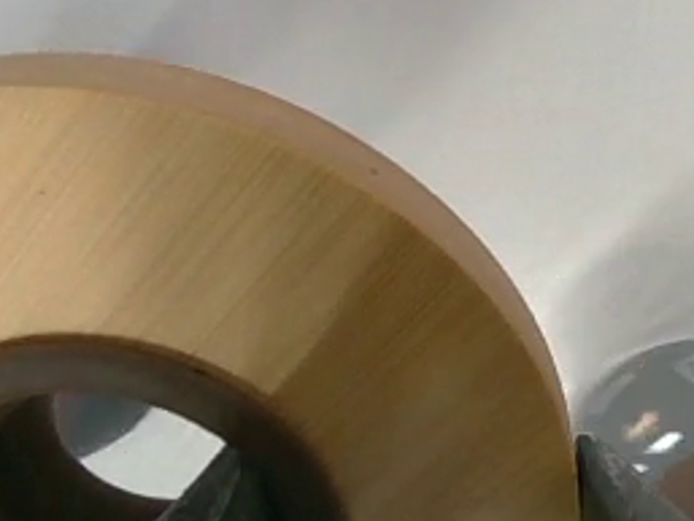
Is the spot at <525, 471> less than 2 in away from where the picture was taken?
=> Nope.
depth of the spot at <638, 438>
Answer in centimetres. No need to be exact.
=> Roughly 34 cm.
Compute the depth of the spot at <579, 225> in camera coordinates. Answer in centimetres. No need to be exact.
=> Roughly 34 cm.
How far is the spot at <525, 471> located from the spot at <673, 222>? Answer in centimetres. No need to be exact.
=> Roughly 22 cm.
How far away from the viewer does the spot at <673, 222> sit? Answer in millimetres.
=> Roughly 333 mm.
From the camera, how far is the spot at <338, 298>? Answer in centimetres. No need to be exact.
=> Roughly 12 cm.
